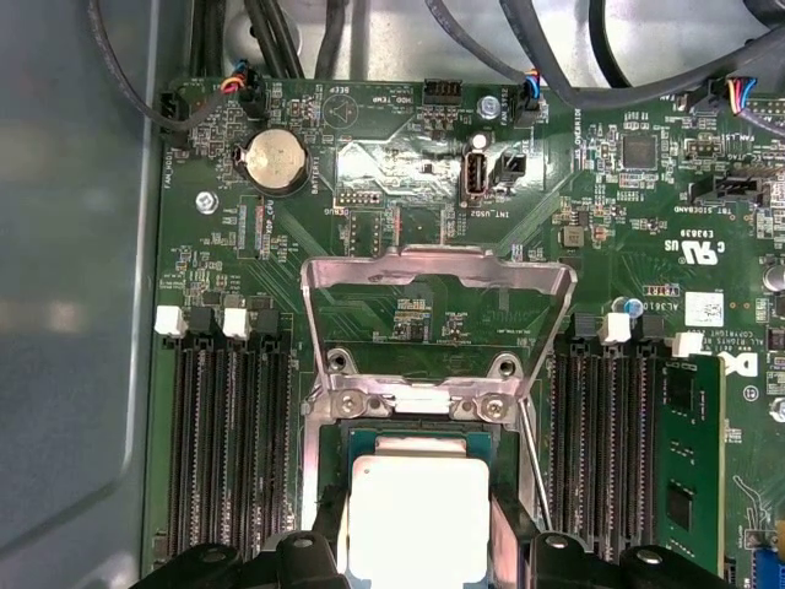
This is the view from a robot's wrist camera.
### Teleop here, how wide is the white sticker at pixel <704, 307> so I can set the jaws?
0.5 inches.

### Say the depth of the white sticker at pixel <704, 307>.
6.4 inches.

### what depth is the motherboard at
6.4 inches.

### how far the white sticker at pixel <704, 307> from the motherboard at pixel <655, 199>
1.6 inches.

